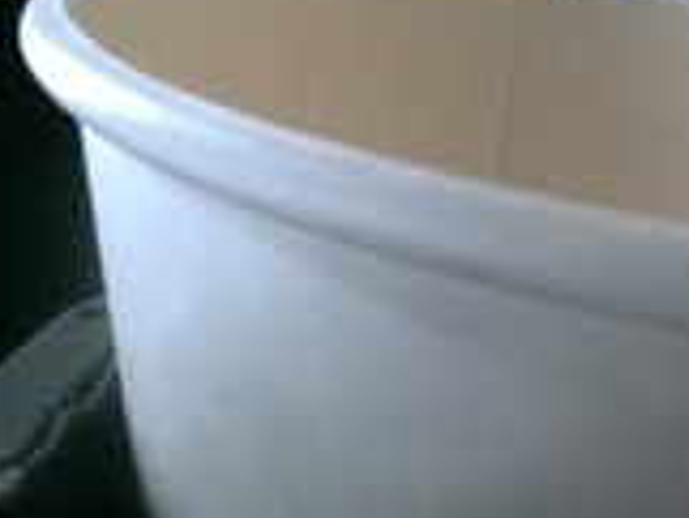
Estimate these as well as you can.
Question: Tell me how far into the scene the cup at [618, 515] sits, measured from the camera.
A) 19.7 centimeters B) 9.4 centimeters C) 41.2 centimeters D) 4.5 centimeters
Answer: D

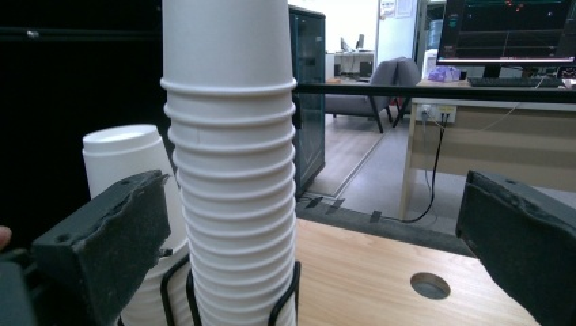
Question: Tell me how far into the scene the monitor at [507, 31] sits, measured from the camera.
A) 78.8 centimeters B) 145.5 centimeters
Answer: B

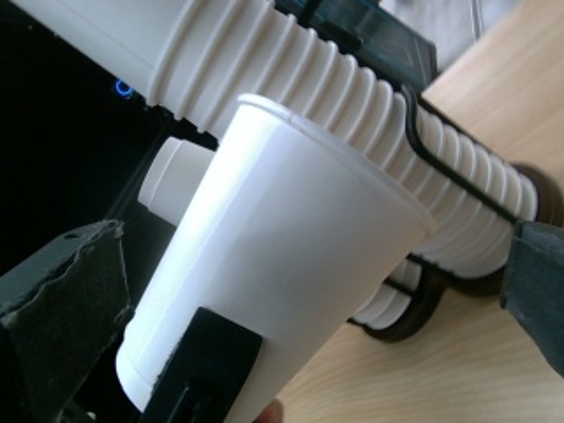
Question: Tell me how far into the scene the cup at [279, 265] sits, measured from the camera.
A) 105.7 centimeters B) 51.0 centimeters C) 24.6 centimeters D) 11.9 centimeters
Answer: D

